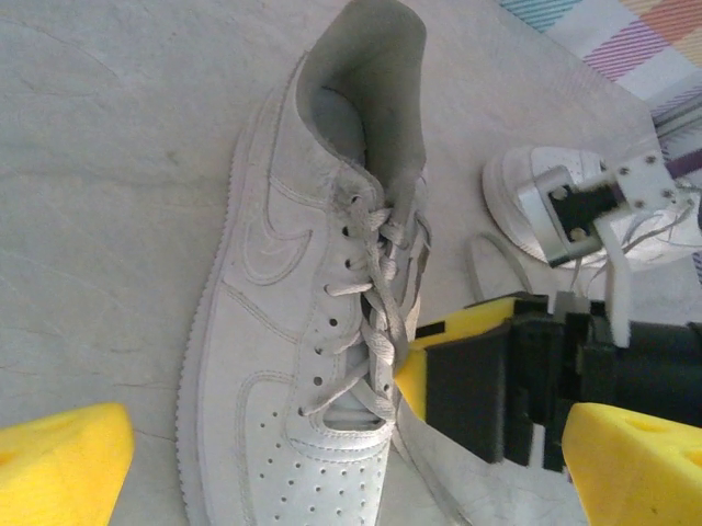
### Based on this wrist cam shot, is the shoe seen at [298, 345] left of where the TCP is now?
Yes

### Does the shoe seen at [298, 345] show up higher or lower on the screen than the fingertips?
Higher

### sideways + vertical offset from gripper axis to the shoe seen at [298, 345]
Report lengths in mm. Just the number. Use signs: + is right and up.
[-20, -40]

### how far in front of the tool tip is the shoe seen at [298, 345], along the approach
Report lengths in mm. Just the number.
83

